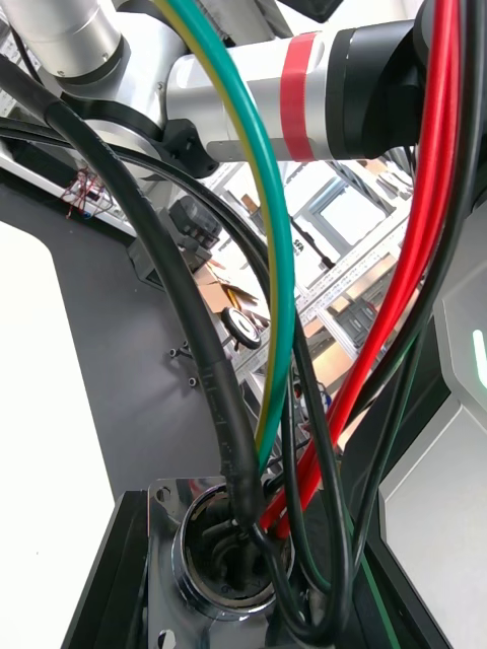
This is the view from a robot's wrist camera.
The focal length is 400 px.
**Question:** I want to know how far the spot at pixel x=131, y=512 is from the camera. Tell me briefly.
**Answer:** Estimated at 94 millimetres.

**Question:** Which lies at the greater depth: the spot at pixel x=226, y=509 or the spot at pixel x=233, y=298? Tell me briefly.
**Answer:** That would be the spot at pixel x=233, y=298.

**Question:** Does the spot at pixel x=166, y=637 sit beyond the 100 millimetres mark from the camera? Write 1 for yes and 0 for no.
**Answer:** 0

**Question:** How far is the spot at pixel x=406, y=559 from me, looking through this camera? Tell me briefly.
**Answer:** It's roughly 200 millimetres from the lens.

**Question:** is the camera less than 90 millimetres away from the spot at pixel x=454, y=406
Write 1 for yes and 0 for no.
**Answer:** 0

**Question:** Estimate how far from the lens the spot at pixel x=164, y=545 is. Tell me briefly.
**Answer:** It's roughly 90 millimetres from the lens.

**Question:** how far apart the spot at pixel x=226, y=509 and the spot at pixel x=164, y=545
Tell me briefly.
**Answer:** roughly 16 millimetres

